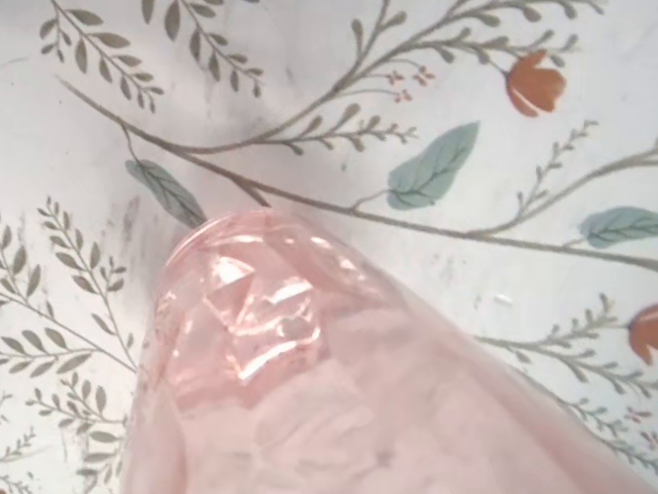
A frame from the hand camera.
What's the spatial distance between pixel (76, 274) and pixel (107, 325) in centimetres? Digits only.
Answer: 1.8
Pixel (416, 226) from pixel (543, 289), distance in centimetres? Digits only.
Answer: 3.9
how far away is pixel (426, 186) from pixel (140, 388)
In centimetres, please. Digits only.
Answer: 10.2
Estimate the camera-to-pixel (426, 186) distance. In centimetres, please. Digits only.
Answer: 21.5
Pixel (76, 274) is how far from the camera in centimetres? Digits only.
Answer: 19.6
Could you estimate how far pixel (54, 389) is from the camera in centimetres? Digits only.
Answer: 19.6
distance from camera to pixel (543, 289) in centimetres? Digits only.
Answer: 22.3
